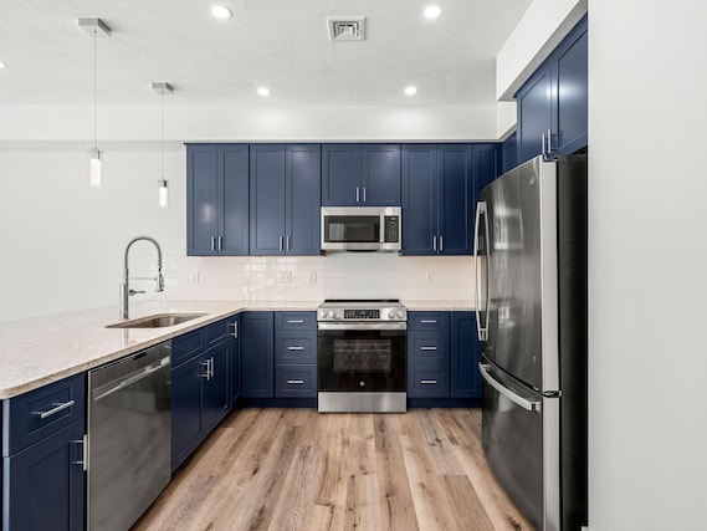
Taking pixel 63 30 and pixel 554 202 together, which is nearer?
pixel 554 202

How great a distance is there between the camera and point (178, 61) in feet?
9.89

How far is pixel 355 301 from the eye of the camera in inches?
159

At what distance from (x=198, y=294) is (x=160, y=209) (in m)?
0.96

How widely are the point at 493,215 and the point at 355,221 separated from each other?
5.72 ft

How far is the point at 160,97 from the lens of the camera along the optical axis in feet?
12.2

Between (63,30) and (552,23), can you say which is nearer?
(552,23)

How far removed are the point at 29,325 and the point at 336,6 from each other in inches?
102

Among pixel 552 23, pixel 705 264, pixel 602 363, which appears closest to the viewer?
pixel 705 264

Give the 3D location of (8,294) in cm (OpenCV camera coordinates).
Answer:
(-361, 30, 429)

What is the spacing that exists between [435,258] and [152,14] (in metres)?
3.10

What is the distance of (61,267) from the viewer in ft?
14.1

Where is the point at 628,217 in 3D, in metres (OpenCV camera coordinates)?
(1.01, -0.18, 1.50)

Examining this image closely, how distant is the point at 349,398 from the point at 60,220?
3516 mm

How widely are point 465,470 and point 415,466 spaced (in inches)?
12.2

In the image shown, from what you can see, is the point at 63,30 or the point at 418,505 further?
the point at 63,30

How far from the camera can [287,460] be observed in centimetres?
271

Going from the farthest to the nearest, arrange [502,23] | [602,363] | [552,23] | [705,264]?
[502,23]
[552,23]
[602,363]
[705,264]

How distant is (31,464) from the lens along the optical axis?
1.37m

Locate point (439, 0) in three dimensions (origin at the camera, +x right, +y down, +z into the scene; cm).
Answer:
(48, -149, 230)

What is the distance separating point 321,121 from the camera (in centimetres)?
389

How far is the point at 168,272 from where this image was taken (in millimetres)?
4323

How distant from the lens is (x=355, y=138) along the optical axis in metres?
3.90
